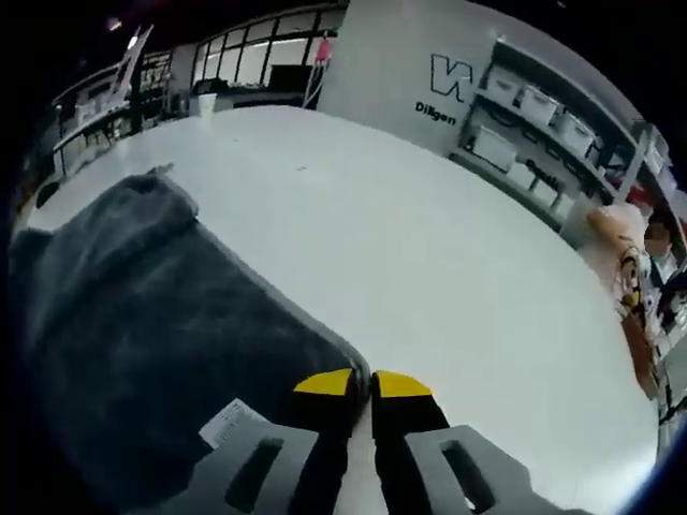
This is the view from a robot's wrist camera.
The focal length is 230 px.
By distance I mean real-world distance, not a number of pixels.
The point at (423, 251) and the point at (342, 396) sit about 16.1cm from each other.
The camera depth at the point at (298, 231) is 22.9cm.
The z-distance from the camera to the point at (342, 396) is 8.0cm.
